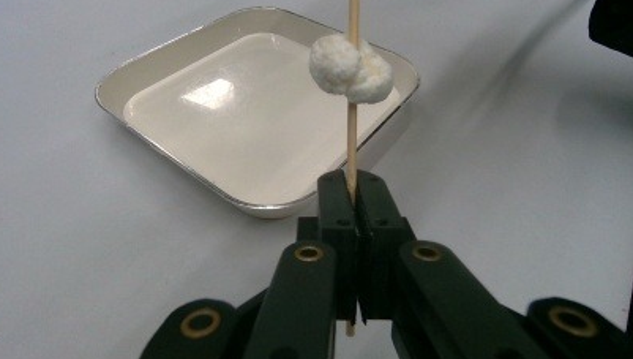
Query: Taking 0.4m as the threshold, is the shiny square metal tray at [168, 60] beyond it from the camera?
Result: No
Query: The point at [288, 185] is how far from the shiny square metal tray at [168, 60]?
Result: Straight line: 0.13m.
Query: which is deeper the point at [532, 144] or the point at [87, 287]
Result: The point at [532, 144] is deeper.
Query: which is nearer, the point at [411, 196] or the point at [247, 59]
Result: The point at [411, 196] is closer to the camera.
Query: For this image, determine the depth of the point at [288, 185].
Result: 0.17m or so.
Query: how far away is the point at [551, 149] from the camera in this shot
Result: Around 0.20m.
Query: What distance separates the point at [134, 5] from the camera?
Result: 0.30m or so.
